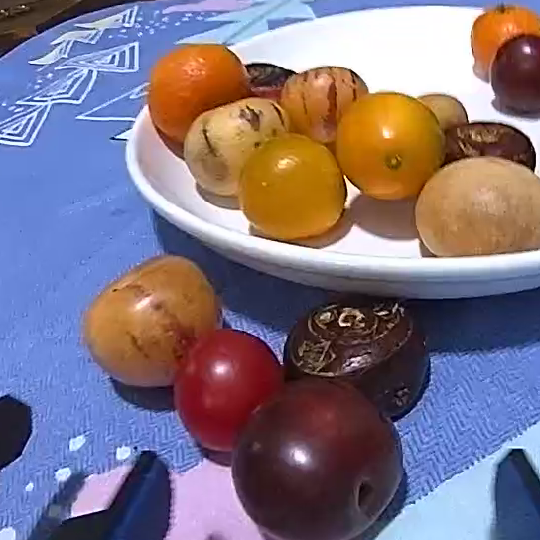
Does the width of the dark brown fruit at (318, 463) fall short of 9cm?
Yes.
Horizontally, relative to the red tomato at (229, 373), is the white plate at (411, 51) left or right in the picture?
Right.
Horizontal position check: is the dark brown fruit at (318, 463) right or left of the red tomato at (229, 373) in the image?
Right.
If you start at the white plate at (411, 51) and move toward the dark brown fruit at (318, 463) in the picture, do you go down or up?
Down.
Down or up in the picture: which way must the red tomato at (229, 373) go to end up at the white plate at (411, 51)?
Up.
